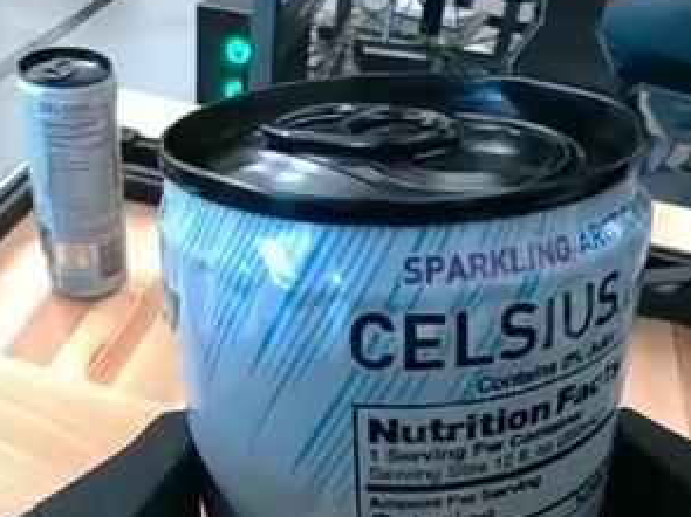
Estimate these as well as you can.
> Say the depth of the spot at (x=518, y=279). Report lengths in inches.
The depth is 2.8 inches.
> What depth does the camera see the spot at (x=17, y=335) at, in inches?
About 19.0 inches from the camera.
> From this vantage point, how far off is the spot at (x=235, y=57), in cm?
Looks like 209.1 centimeters.
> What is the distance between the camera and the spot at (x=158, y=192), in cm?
It's about 62.1 centimeters away.
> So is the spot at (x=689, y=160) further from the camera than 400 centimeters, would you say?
no
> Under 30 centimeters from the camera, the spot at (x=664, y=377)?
no
